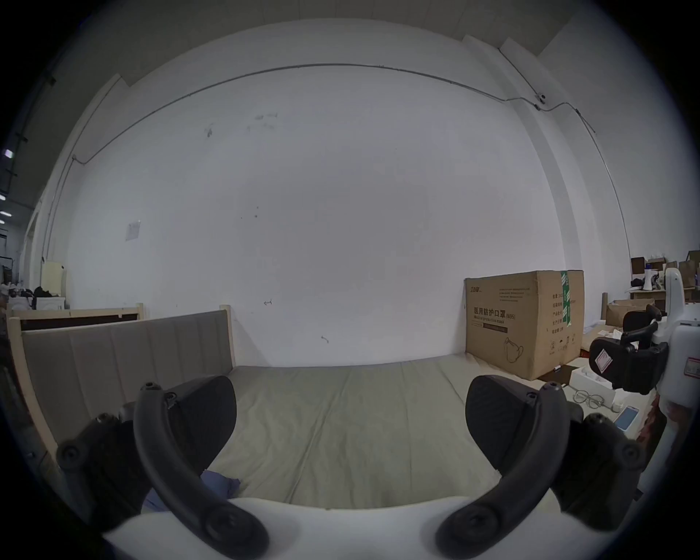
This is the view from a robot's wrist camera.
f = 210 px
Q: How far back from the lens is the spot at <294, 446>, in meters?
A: around 0.45 m
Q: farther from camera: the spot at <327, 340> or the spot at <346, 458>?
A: the spot at <327, 340>
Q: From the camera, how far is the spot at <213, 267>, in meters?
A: around 1.15 m
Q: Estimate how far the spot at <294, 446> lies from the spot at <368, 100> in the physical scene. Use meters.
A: around 2.18 m
